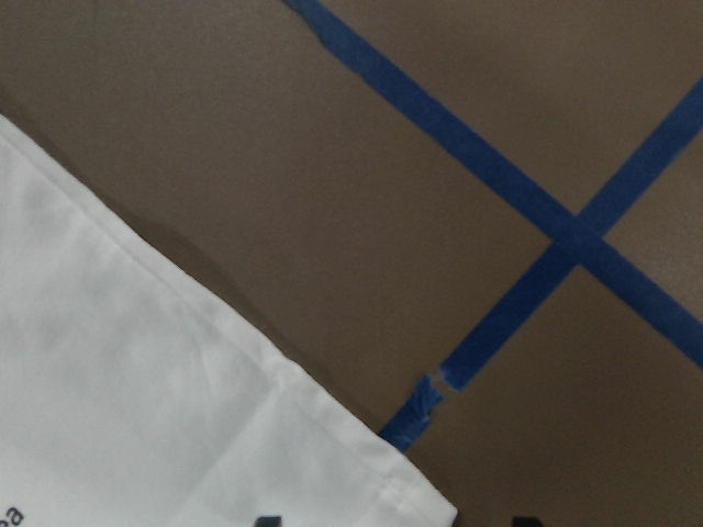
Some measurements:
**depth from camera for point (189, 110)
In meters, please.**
approx. 0.17m

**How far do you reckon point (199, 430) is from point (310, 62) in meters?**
approx. 0.13m

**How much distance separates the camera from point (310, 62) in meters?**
approx. 0.17m

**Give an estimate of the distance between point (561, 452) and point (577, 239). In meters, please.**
approx. 0.07m

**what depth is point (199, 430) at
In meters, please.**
approx. 0.17m

